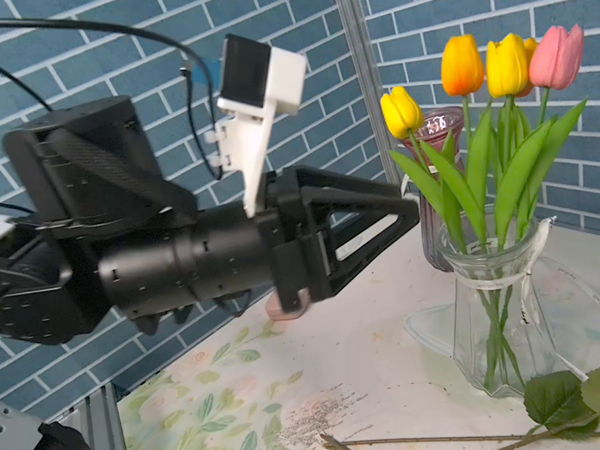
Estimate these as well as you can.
the pink tulip at (554, 65) depth estimate: 12 inches
